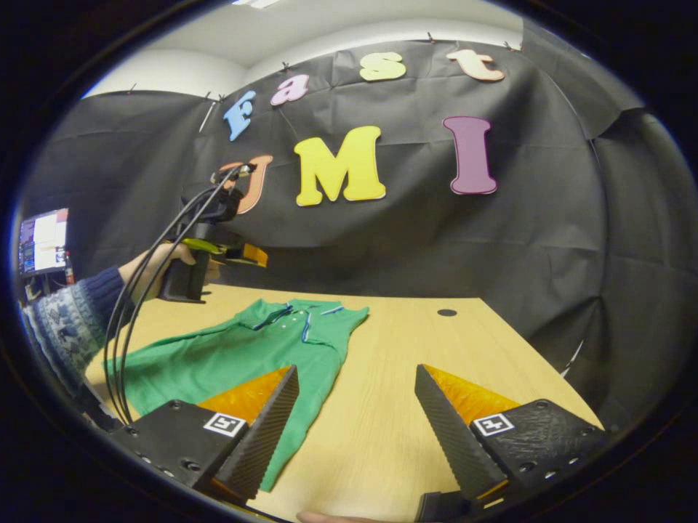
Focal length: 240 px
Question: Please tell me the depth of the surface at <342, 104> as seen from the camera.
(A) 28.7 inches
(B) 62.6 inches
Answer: (A)

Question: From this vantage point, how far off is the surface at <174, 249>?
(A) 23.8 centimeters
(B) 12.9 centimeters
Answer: (A)

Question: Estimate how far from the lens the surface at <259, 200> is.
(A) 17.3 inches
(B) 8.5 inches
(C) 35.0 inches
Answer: (C)

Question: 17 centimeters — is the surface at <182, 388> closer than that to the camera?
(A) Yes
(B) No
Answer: (B)

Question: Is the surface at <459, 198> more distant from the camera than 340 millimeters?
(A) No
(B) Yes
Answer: (B)

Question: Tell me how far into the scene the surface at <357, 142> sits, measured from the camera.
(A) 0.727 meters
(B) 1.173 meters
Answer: (A)

